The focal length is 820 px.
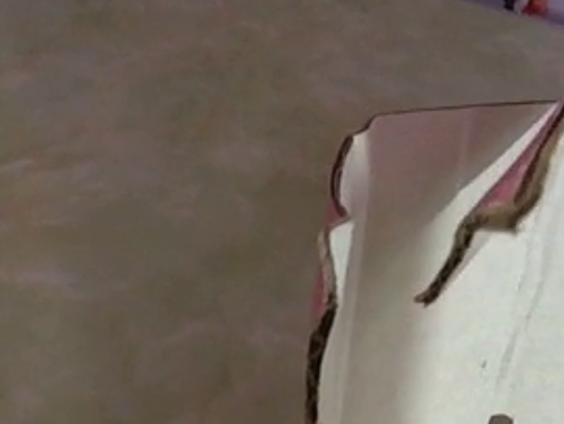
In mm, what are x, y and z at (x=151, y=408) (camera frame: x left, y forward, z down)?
(37, 231, 56)

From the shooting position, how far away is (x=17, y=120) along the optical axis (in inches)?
14.77

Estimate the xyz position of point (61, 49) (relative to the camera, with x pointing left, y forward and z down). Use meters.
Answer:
(0.116, 0.446, -0.084)

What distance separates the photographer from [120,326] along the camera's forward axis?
25.9 centimetres

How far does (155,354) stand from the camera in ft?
0.820

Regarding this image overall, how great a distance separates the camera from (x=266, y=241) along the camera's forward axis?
308 millimetres

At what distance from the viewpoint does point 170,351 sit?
25.1cm

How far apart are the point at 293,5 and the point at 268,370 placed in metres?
0.339

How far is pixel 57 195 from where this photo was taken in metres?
0.323

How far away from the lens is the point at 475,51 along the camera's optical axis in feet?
1.629

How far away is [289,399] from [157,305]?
5.9 centimetres

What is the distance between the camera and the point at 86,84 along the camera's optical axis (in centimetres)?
41.1

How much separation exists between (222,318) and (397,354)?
0.474 feet

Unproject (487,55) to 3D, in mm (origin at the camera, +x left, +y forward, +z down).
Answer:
(-120, 492, -90)

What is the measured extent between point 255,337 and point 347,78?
0.220m

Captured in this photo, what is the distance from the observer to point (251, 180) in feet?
1.133
